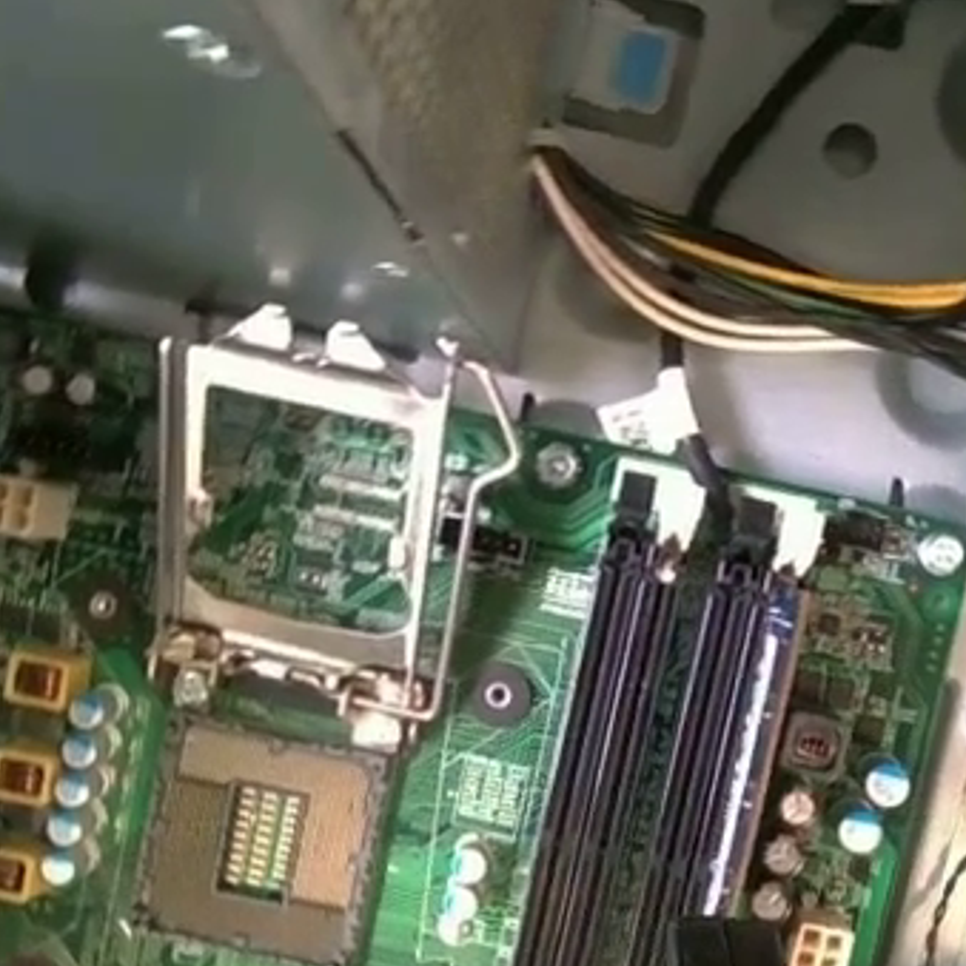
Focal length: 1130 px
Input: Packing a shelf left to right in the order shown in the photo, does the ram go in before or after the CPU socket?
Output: After
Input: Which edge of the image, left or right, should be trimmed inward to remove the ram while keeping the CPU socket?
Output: Right
